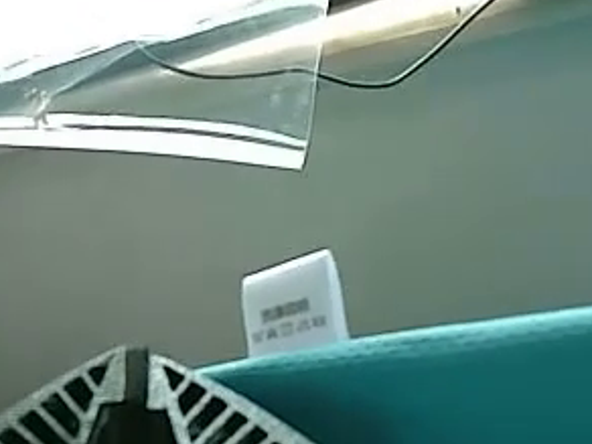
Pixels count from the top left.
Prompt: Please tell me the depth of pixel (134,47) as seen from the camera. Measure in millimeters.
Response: 596

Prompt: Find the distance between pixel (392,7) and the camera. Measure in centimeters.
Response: 59.4

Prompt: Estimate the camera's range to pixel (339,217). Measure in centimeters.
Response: 63.4

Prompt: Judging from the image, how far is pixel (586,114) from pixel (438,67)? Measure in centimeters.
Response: 9.3

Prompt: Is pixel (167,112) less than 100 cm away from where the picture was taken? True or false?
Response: True

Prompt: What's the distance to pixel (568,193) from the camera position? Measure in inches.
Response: 23.9

